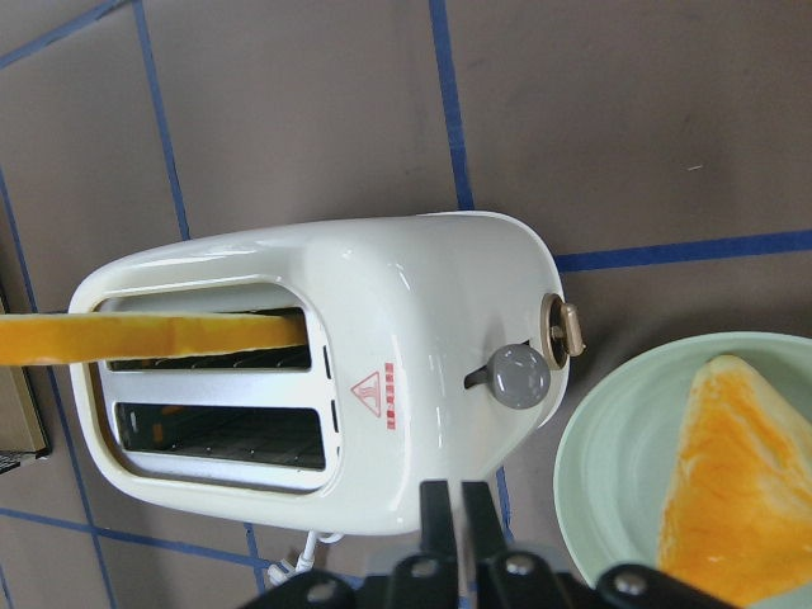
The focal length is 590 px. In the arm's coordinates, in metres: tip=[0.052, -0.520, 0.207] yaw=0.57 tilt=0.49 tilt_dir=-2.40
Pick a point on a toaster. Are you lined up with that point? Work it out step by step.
Toaster: at (382, 368)
Going straight down, the gripper lands at: (596, 348)
Gap right in the image ≈ -0.045 m
Gap up in the image ≈ 0.026 m (as if seen from straight overhead; perspective puts the point's pixel below the landing spot)
Image right, in the arm's axes = (cos(yaw), sin(yaw)) = (cos(0.57), sin(0.57)) = (0.842, 0.540)
Image up, in the arm's axes = (-sin(yaw), cos(yaw)) = (-0.540, 0.842)
Move = gap right * image right + gap up * image up = -0.045 * (0.842, 0.540) + 0.026 * (-0.540, 0.842) = (-0.052, -0.002) m
New position = tip + move = (0.052, -0.520) + (-0.052, -0.002) = (0.000, -0.522) m
Length of the move = sqrt((-0.052)^2 + (-0.002)^2) = 0.052 m
Lined up (within 0.02 m)? 0.052 >= 0.02, so no
